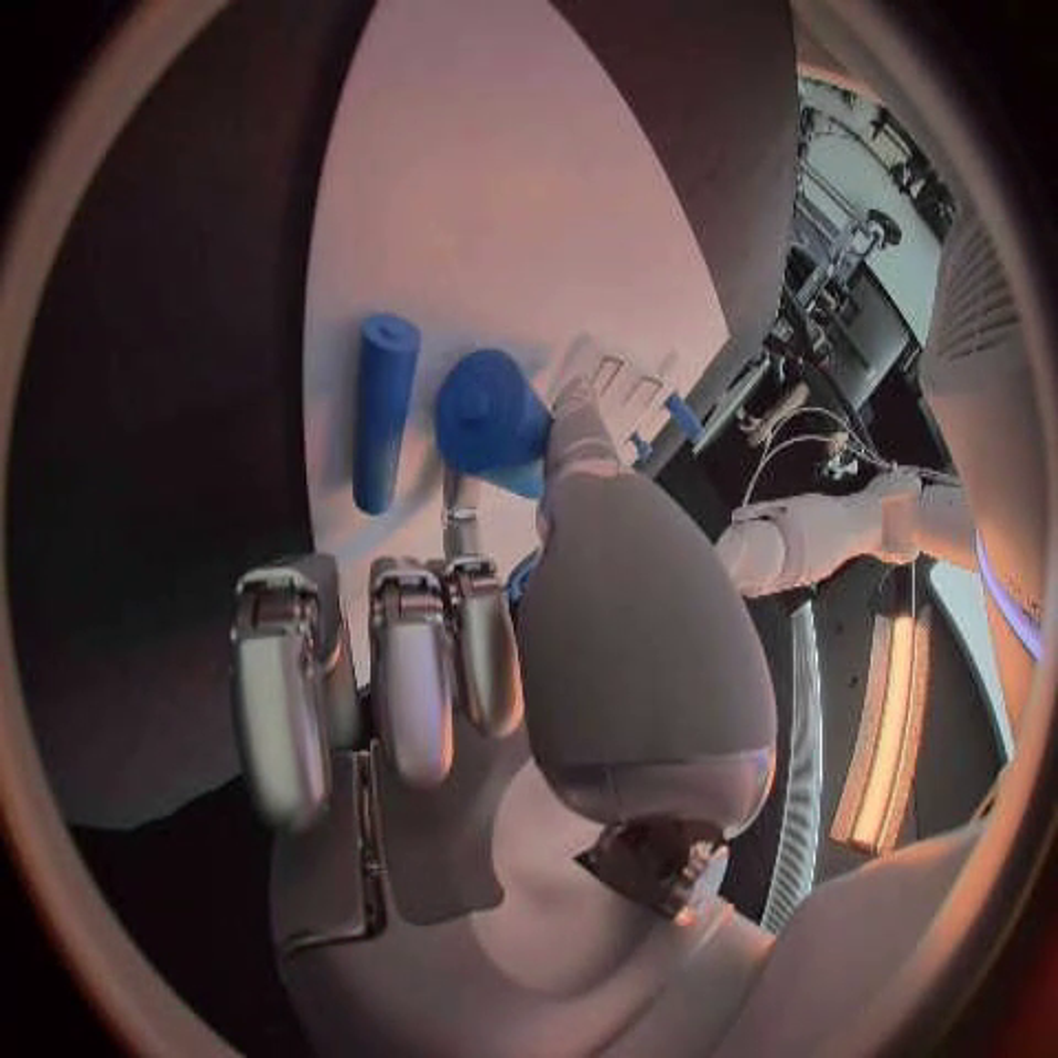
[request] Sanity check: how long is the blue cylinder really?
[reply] 4.9 cm.
